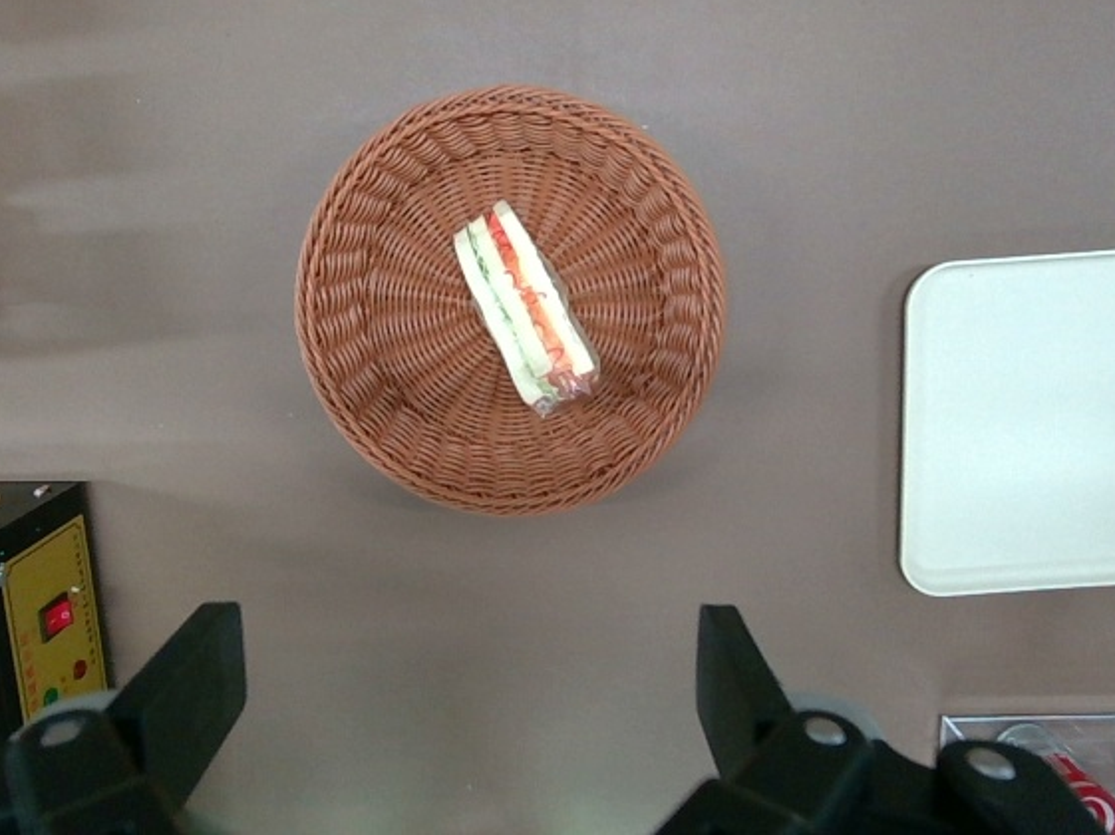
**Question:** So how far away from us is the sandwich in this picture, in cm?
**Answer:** 48.2

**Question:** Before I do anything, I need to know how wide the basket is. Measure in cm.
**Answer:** 29.0

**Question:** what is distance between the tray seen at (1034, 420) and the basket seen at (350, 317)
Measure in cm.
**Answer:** 52.5

